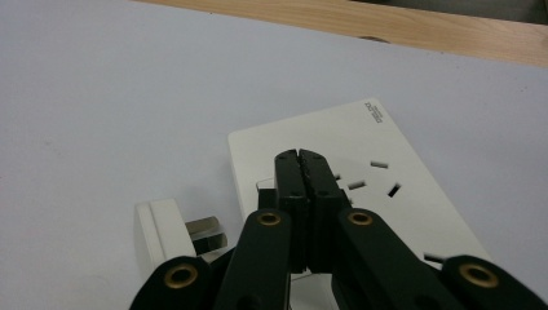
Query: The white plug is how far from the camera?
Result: 0.106 m.
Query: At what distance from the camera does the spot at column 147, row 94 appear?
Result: 0.204 m.
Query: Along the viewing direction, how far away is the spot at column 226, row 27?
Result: 0.248 m.
